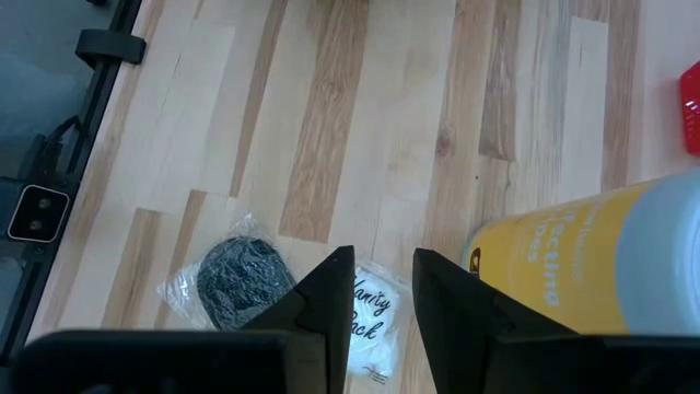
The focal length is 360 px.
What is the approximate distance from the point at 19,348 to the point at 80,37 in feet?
0.93

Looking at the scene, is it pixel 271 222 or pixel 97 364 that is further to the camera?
pixel 271 222

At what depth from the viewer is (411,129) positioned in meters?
0.35

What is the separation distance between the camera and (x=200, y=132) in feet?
1.11

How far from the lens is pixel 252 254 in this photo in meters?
0.31

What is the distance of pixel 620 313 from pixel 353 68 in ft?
0.99

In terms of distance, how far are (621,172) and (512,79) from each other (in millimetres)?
148

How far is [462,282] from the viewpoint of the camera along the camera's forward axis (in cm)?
7.8

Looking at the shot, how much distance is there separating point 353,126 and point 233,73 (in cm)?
13.0

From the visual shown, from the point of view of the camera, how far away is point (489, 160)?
35.6 centimetres

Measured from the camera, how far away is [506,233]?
26.4 centimetres

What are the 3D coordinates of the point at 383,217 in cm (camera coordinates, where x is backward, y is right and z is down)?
(-33.7, 3.1, 1.8)

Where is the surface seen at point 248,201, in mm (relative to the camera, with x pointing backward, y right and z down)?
(-330, -95, 3)

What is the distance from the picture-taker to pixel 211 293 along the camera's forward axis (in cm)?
29.7

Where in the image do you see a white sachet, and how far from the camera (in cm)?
[370,317], 29.4 cm

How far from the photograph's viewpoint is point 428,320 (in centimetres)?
8.9

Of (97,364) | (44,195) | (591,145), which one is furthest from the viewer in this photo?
(591,145)

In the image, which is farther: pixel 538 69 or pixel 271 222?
pixel 538 69
